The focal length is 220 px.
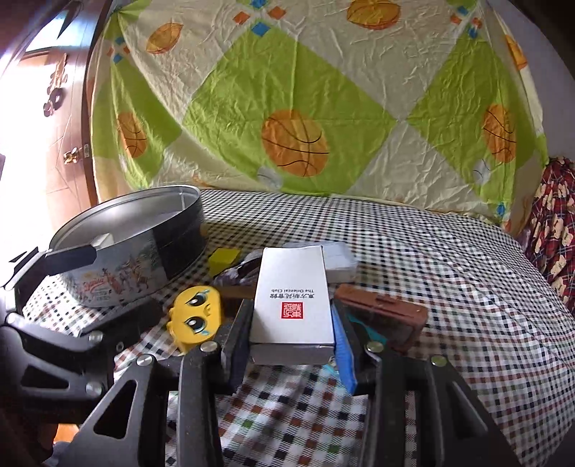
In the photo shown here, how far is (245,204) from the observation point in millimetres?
474

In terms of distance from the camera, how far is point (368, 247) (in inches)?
12.12

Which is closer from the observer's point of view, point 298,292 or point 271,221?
point 298,292

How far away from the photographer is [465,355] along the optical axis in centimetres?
13.3

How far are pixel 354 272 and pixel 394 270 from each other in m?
0.070

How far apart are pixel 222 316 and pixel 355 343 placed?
0.109 meters

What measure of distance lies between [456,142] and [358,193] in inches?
11.54

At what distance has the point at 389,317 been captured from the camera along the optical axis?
13.9 centimetres

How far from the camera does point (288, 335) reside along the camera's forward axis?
9.7 centimetres

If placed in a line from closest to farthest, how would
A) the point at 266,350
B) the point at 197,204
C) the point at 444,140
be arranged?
the point at 266,350
the point at 197,204
the point at 444,140

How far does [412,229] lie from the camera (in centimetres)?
37.5

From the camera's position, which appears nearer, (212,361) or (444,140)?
(212,361)

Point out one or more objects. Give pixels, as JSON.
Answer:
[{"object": "wooden door", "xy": [54, 119]}]

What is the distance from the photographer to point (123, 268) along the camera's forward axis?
17.3 cm

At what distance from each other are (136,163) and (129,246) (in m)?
0.544

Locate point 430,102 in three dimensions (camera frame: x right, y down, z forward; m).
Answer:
(0.317, -0.328, 0.343)

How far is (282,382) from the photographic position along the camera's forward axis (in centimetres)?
13.2

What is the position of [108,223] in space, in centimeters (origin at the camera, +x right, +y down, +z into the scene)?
(-35.9, -4.7, 32.6)
